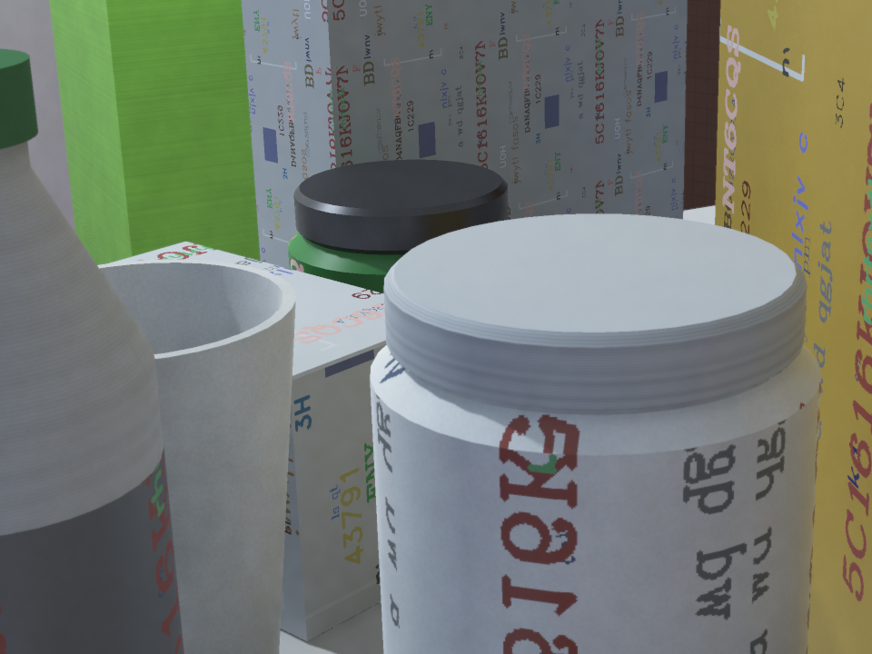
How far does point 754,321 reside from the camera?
26.9 centimetres

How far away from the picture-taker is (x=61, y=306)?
0.264 metres

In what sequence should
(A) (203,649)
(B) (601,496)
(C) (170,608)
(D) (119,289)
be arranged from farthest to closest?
(D) (119,289)
(A) (203,649)
(C) (170,608)
(B) (601,496)

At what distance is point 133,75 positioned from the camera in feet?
6.264

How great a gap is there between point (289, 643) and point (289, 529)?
0.034 m

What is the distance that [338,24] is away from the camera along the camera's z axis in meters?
0.563

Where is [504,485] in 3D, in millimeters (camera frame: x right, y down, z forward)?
(12, 27, 270)

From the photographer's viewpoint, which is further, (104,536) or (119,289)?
(119,289)

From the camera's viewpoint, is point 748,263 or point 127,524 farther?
point 748,263

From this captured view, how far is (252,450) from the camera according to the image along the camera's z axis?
1.196ft

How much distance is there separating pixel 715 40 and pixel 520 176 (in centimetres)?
282.1

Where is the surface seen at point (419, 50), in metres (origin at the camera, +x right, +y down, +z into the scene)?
(-0.006, -0.104, 0.592)

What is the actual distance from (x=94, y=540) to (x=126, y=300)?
149 millimetres

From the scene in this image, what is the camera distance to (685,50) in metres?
0.696

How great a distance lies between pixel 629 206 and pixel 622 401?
43.9cm

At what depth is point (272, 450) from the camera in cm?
37.2

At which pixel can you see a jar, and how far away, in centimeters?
(595,441), 26.5 centimeters

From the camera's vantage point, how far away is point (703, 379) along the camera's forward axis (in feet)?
0.873
